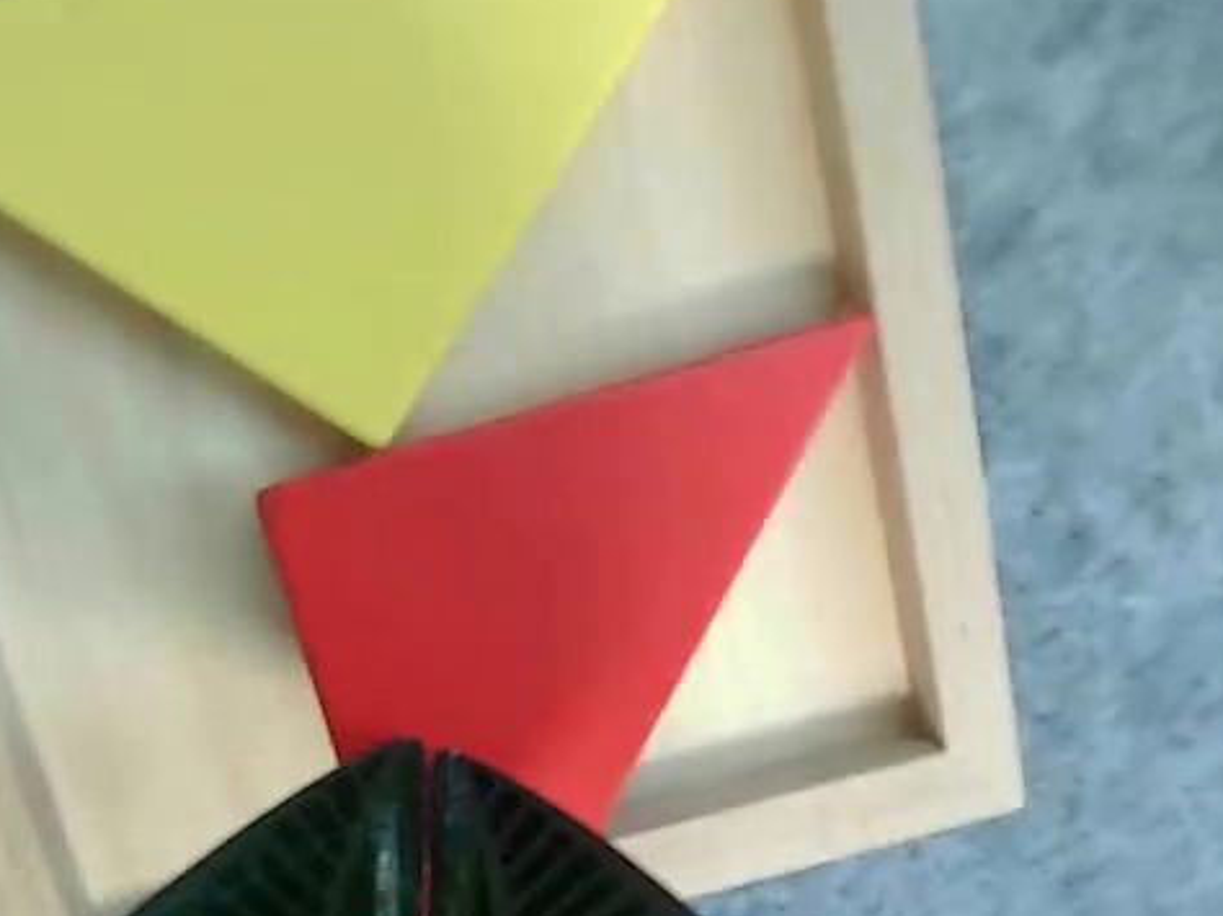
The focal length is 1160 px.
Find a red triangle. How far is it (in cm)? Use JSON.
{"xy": [507, 584], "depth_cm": 12.6}
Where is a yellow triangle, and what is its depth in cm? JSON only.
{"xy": [300, 140], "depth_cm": 11.5}
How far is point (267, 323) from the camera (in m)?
0.12
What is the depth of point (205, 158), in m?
0.12
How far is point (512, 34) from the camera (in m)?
0.12
